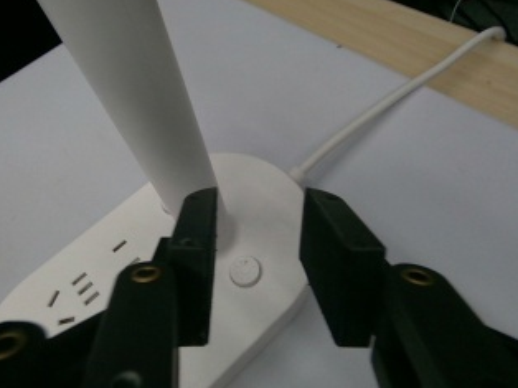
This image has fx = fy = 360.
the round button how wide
0.6 inches
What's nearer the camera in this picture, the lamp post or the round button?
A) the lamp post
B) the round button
A) the lamp post
